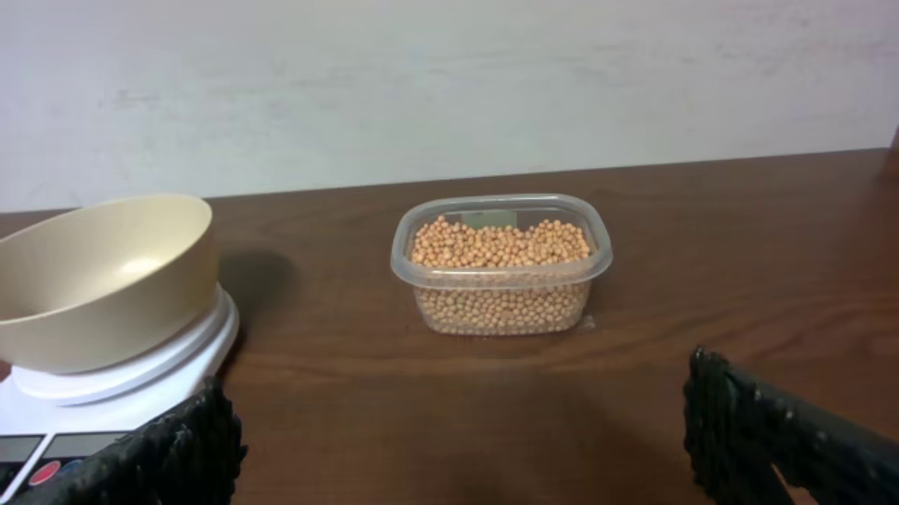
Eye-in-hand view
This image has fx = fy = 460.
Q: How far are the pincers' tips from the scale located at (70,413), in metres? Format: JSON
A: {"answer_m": 0.322}
